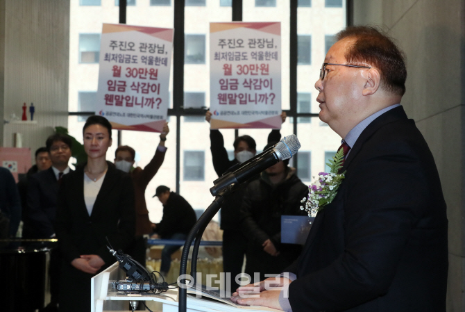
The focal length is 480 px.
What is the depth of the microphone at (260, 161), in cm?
128.1
